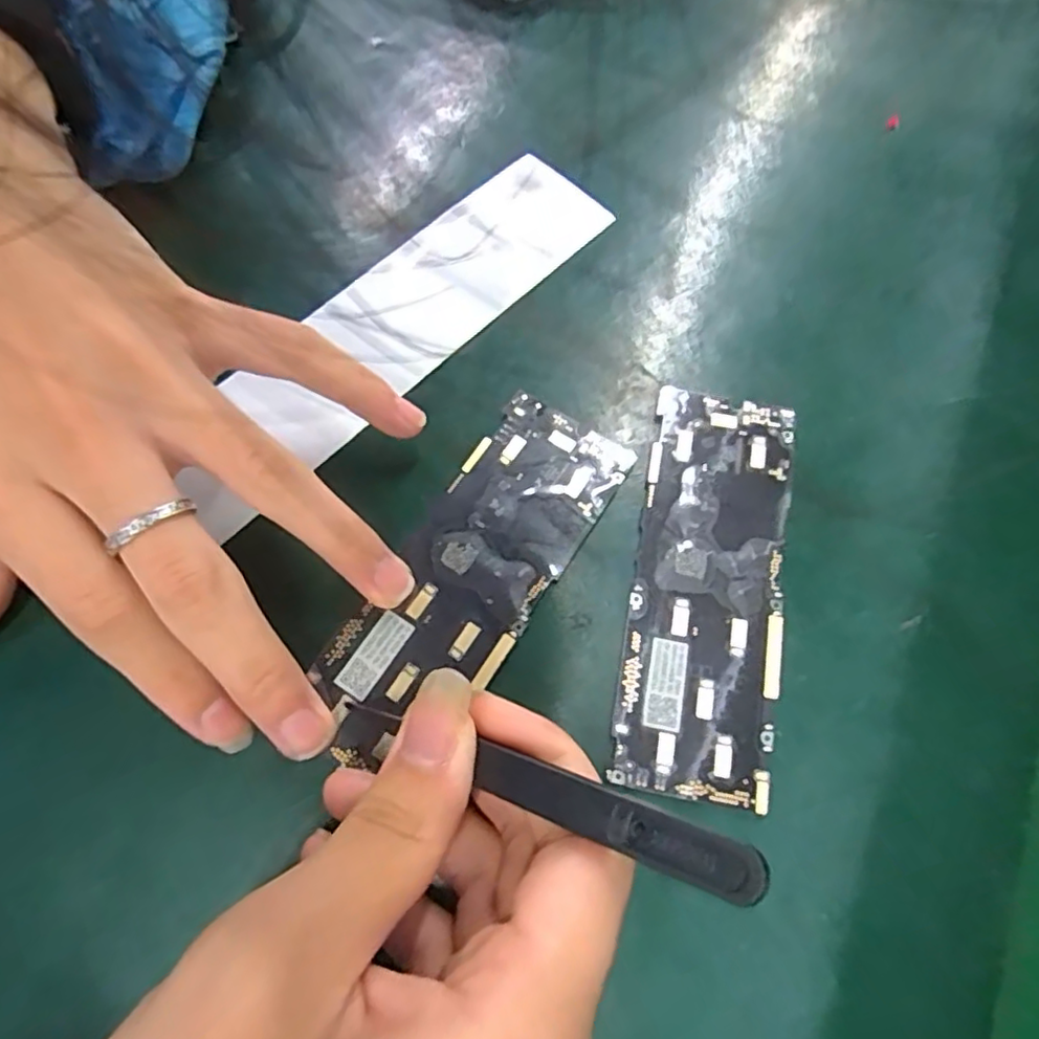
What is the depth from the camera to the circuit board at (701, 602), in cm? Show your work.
Edge pixels: (729, 400), (688, 801)
Actual size across the view ≈ 12.3 cm
Size in the image = √((729 - 688)² + (801 - 400)²) = 403 px
Focal length ≈ 660 px
Depth = focal length · actual size / size in the image = 660 · 12.3 / 403 = 20.1 cm
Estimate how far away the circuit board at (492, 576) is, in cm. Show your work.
Edge pixels: (569, 418), (339, 722)
Actual size across the view ≈ 11.6 cm
Size in the image = √((569 - 339)² + (722 - 418)²) = 381 px
Depth = focal length · actual size / size in the image = 660 · 11.6 / 381 = 20.1 cm
